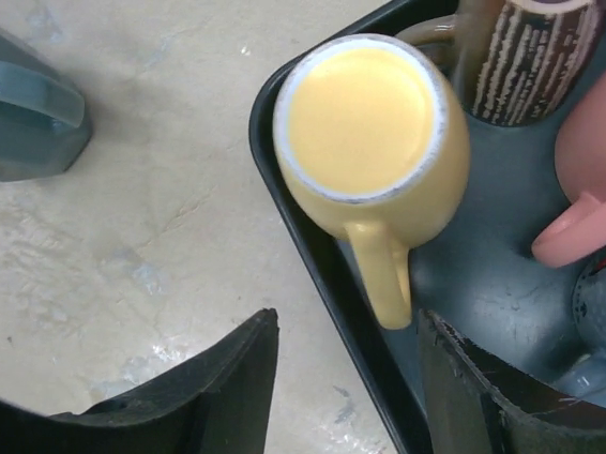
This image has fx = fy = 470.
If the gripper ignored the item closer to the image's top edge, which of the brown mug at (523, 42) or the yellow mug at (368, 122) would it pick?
The yellow mug.
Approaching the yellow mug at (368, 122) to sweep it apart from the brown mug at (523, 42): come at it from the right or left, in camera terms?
Right.
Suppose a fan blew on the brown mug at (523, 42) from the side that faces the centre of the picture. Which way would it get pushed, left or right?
Right.
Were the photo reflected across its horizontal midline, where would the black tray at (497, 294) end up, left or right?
Right.
